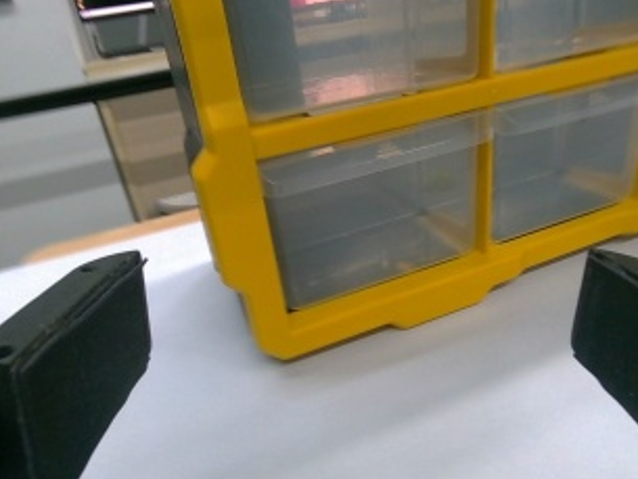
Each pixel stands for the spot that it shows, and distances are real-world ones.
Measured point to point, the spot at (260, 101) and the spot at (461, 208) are thirteen centimetres apart.
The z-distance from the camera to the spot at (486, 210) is twenty-five centimetres.
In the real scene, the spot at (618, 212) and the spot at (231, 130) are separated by twenty-five centimetres, point to point.
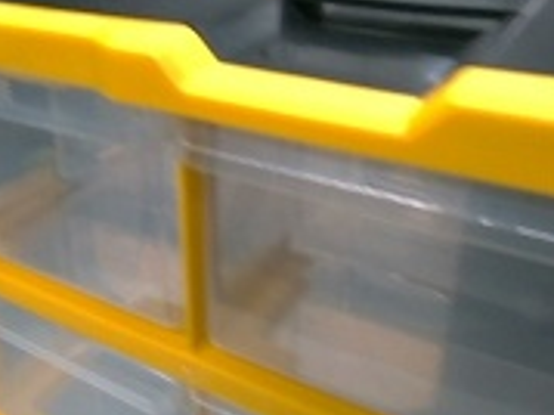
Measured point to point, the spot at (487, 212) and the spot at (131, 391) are fourteen centimetres apart.
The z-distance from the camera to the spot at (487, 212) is fourteen centimetres.
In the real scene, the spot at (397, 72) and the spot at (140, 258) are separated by ten centimetres, point to point.
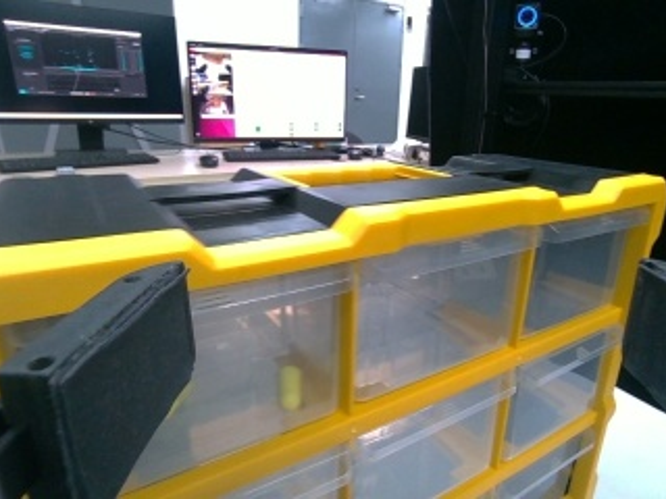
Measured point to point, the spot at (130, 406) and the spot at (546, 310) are twenty-eight centimetres apart.
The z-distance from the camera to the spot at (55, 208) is eighteen centimetres.
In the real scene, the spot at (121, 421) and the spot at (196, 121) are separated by one hundred seventy-seven centimetres, point to point.
